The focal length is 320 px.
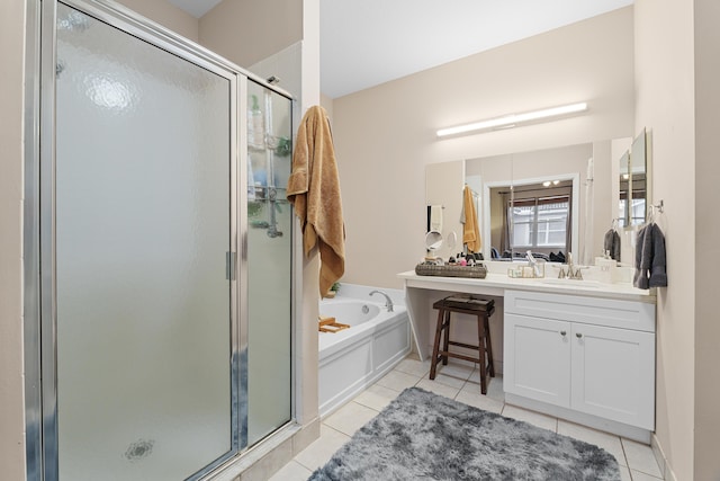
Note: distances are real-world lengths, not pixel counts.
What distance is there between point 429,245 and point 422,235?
0.41 feet

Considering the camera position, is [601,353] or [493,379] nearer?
[601,353]

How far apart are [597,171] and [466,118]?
1.08 meters

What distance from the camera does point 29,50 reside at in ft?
2.89

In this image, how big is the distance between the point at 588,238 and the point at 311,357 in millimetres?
2122

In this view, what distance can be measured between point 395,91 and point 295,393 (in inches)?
109

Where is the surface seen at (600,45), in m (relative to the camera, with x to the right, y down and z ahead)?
(1.70, -1.37, 2.24)

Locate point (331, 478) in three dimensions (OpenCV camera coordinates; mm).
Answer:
(-133, 1097, 1468)

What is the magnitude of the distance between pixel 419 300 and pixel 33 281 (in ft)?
8.12

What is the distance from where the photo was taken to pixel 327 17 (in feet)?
7.32

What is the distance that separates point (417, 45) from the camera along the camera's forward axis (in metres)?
2.57

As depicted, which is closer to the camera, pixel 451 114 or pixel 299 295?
pixel 299 295

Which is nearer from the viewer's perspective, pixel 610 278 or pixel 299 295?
pixel 299 295

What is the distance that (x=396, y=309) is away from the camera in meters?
2.96

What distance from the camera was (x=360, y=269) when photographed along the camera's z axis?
11.2 ft

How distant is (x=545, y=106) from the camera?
8.04 feet

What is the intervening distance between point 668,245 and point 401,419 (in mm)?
1654

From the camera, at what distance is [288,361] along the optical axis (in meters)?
1.70

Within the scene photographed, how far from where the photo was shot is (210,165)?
1.36 meters

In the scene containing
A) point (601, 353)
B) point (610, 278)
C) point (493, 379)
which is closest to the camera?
point (601, 353)

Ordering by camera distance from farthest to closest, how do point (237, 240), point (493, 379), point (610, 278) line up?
point (493, 379) → point (610, 278) → point (237, 240)

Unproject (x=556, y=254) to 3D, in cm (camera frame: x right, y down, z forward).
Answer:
(152, 10, 245)

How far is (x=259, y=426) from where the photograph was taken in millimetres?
1540
